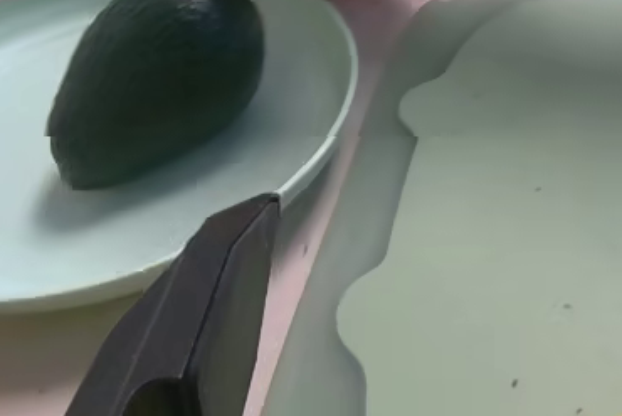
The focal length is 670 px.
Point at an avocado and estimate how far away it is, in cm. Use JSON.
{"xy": [167, 64], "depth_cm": 22.0}
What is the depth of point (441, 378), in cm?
19.0
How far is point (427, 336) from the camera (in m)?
0.20
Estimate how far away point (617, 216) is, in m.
0.23
